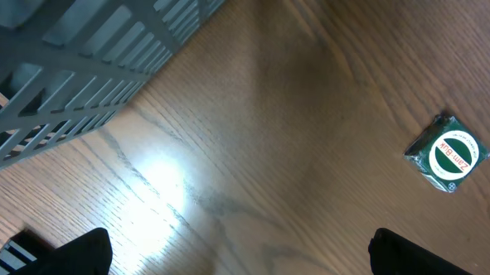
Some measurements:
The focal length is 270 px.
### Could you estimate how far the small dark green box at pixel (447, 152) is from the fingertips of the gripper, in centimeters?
Close to 31.2 cm.

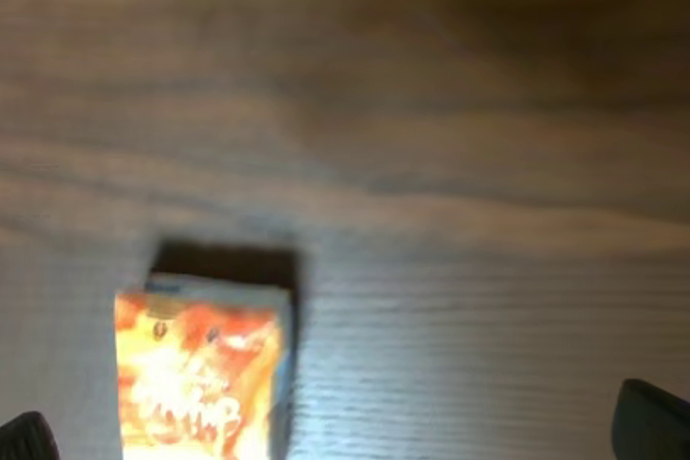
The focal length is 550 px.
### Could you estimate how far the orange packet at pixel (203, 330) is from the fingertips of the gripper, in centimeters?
Close to 7.6 cm.

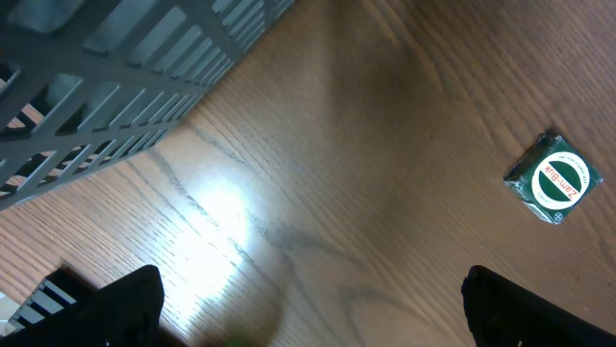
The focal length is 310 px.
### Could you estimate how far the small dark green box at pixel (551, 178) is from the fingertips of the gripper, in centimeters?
Close to 31.0 cm.

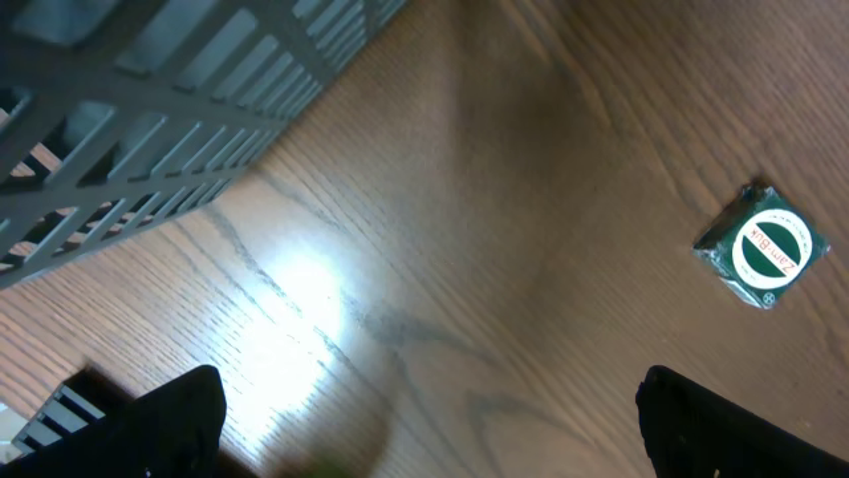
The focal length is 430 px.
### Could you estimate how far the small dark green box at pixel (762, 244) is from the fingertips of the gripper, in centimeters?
Close to 31.2 cm.

